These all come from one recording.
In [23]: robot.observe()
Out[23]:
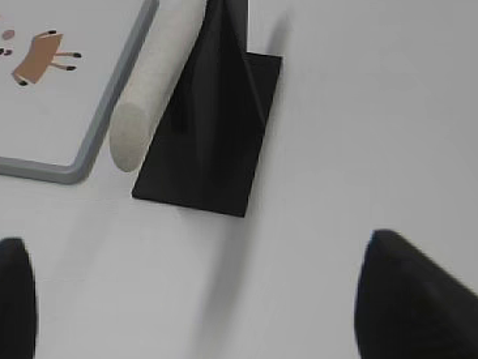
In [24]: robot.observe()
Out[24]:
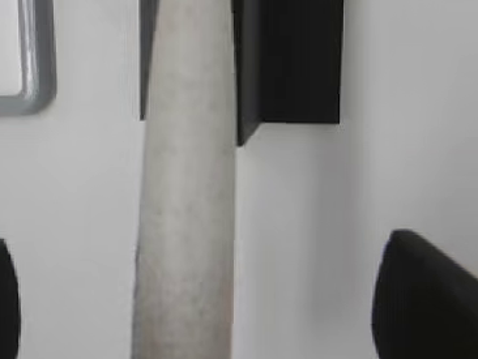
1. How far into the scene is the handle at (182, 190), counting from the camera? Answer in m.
0.110 m
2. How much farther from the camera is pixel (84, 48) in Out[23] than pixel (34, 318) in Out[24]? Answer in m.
0.237 m
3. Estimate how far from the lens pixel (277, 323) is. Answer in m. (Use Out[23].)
0.376 m
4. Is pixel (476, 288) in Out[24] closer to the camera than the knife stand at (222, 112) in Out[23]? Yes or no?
yes
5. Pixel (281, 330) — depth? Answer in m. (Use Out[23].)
0.374 m
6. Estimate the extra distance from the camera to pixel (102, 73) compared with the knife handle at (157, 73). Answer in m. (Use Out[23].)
0.200 m
